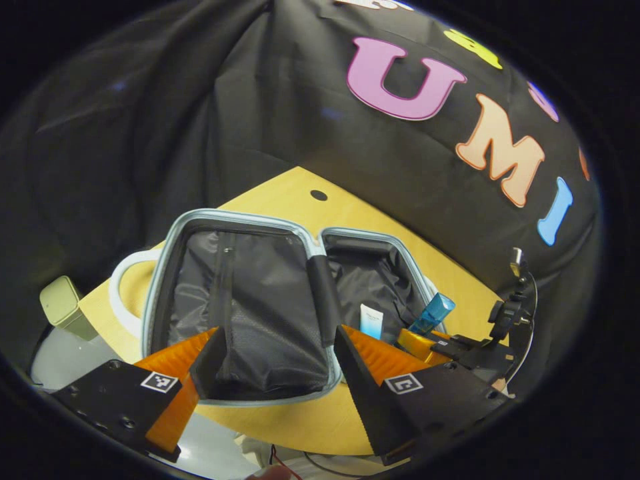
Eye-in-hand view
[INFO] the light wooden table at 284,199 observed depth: 21.4 in
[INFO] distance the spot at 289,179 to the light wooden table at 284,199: 5.5 in
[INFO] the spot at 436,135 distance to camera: 18.2 in
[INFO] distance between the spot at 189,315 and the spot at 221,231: 6.7 in
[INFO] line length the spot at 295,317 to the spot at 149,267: 9.1 in
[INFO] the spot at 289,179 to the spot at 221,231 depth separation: 12.8 in
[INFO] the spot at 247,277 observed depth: 11.0 in
